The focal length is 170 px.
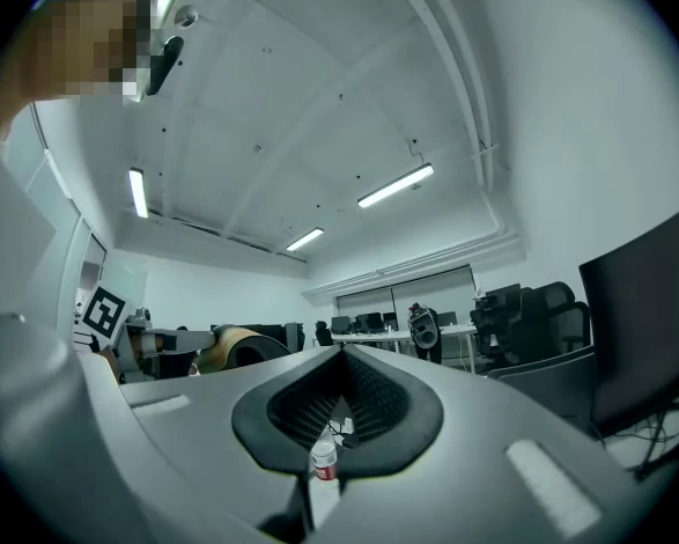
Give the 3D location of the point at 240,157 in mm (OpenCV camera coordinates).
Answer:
(-1556, -1737, 2155)

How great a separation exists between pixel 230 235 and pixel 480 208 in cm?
563.3

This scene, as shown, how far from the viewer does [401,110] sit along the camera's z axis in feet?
5.294

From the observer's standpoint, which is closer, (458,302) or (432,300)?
(458,302)

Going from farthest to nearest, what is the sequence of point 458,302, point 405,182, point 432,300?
point 432,300, point 458,302, point 405,182

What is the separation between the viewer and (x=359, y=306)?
4.774 meters

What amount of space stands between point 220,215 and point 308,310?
364.8 cm

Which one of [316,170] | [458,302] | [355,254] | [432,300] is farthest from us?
[355,254]

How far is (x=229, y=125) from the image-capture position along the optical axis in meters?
1.624

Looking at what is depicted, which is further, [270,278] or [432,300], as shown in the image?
[270,278]

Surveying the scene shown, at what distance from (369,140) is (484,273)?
3.002 metres

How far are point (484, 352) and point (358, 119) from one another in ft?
11.721

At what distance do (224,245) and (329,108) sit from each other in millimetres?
3986

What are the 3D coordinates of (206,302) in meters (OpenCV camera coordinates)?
(-2.965, 0.726, 3.344)

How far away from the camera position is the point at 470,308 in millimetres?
2849

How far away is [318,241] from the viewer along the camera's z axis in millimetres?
4973

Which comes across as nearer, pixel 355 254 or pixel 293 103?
pixel 293 103

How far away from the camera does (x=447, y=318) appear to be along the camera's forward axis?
2.882 meters

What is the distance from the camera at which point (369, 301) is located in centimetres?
455.3

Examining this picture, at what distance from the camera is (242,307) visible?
395.8 cm

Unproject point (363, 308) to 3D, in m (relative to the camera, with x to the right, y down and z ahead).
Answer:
(0.657, 0.995, 4.663)

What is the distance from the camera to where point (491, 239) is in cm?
224.7

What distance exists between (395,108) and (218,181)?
10.069 ft
